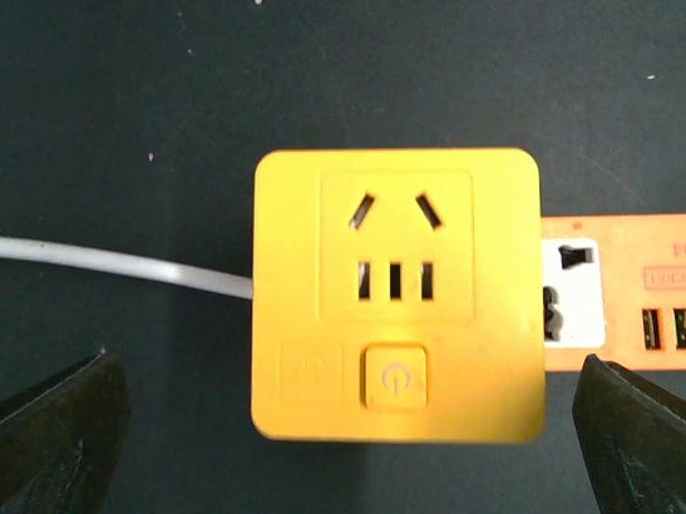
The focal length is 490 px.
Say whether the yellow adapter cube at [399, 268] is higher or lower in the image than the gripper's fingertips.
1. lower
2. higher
2
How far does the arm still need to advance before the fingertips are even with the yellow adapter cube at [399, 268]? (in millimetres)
14 millimetres
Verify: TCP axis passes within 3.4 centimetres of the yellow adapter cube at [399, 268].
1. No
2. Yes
2
